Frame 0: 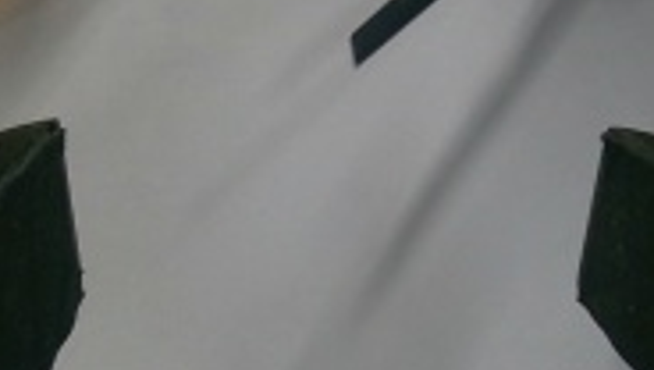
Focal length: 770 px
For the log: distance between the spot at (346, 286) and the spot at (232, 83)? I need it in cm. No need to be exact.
6 cm
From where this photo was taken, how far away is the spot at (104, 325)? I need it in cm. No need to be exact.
17 cm
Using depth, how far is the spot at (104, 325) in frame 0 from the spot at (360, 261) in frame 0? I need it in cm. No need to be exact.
6 cm
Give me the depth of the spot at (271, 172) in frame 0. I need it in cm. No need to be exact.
19 cm
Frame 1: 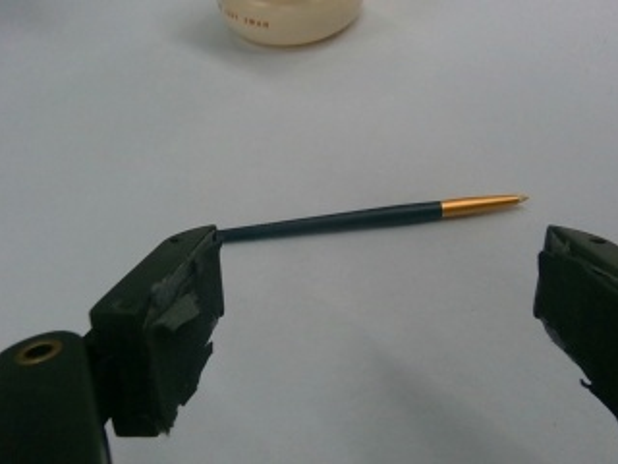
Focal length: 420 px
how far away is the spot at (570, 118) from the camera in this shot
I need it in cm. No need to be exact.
22 cm
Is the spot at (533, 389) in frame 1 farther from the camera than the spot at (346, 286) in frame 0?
no
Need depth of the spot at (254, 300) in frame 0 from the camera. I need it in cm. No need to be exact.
17 cm
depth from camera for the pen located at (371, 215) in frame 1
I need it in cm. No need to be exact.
19 cm
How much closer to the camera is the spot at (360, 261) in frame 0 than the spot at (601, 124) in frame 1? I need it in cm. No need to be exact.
4 cm
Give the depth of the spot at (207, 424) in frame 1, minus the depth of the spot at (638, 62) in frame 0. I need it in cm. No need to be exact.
-5 cm
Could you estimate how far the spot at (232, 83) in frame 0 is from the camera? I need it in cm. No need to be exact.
20 cm
